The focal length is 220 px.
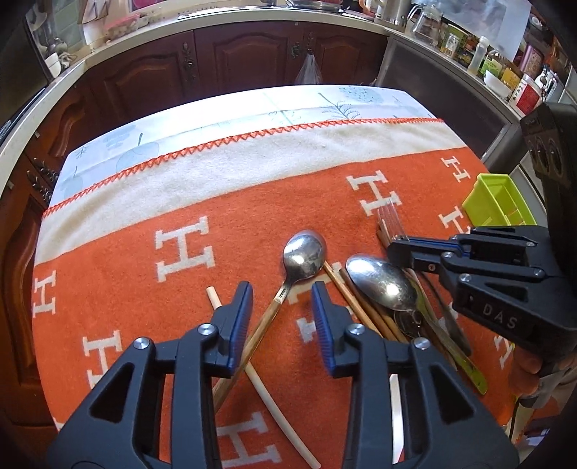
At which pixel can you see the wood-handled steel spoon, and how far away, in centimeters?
(303, 254), 15.1 centimeters

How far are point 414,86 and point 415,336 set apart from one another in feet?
2.86

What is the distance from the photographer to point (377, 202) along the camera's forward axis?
0.620 ft

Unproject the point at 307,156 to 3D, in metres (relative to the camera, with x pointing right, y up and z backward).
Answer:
(0.024, 0.070, -0.212)

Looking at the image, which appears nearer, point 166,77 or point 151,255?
point 151,255

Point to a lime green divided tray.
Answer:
[498,202]

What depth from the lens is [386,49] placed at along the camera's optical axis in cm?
62.6

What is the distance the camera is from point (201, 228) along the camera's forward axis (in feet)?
0.54

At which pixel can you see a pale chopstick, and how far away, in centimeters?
[267,393], 10.8 centimeters

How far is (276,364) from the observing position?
120 mm

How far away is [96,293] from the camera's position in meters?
0.13

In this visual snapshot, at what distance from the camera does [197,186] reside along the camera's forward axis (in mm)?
185

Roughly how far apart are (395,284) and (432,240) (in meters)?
0.04

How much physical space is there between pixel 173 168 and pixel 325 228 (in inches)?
6.10

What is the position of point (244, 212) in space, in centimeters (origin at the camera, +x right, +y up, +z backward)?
(-3.0, 1.1, -17.4)

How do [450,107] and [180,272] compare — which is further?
[450,107]

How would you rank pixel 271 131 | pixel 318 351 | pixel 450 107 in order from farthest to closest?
pixel 450 107 → pixel 271 131 → pixel 318 351

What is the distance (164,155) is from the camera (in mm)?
203

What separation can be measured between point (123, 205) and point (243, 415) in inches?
7.85

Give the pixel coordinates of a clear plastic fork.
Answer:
(391, 217)

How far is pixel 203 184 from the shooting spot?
7.33 inches
